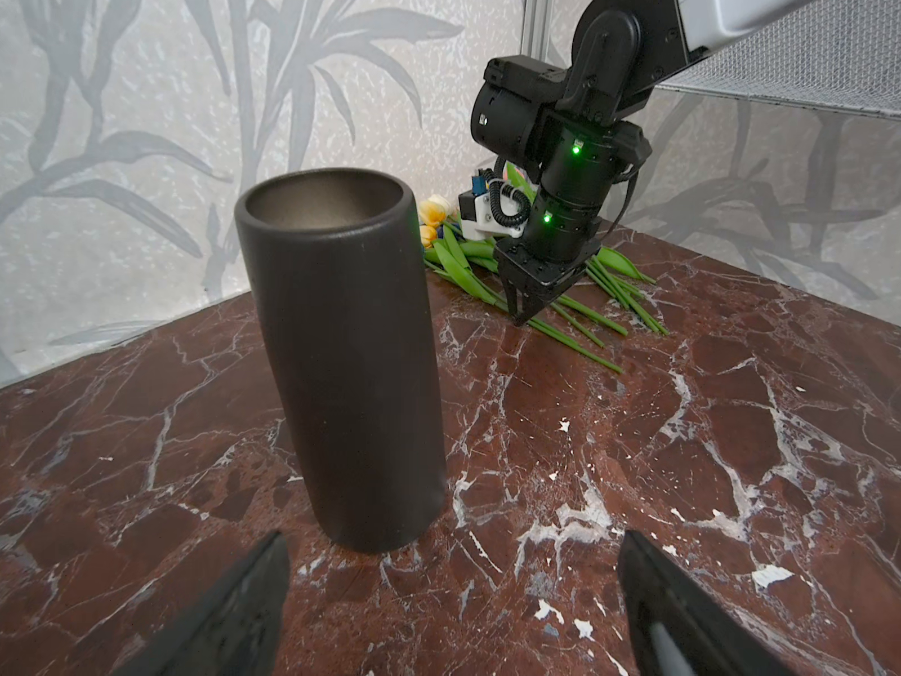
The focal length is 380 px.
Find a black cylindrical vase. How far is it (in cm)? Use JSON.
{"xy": [351, 376], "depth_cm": 16.7}
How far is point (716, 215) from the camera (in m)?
0.587
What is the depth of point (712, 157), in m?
0.564
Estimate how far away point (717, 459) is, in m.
0.313
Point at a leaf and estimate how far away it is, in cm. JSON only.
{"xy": [337, 92], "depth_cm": 50.6}
